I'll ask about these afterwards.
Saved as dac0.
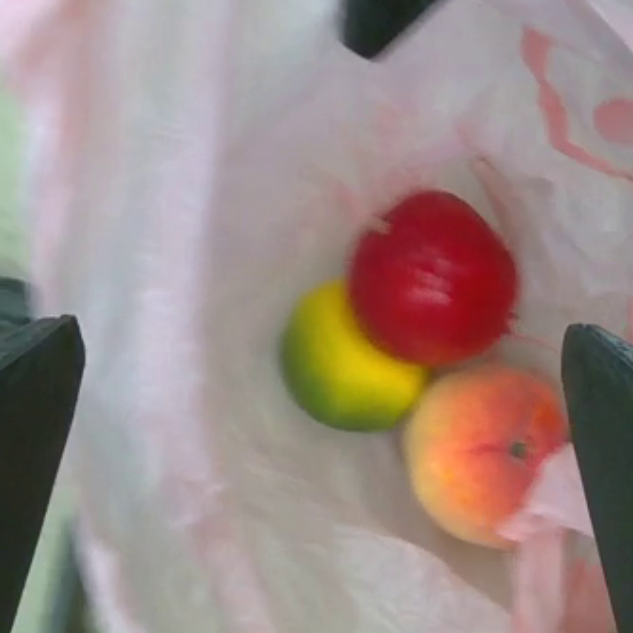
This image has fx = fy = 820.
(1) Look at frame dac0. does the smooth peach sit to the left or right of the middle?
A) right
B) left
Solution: A) right
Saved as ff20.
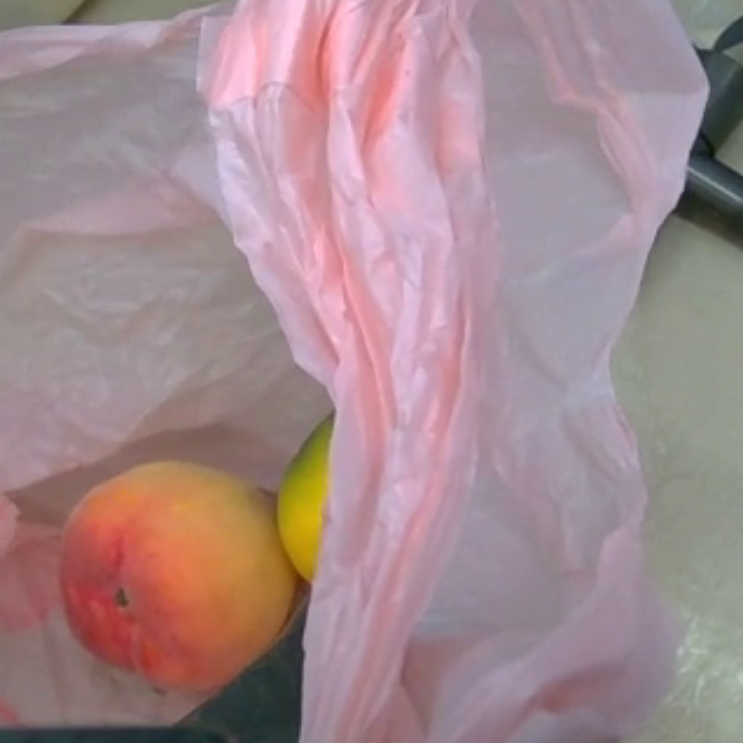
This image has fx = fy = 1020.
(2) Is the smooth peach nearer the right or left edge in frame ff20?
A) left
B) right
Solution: A) left
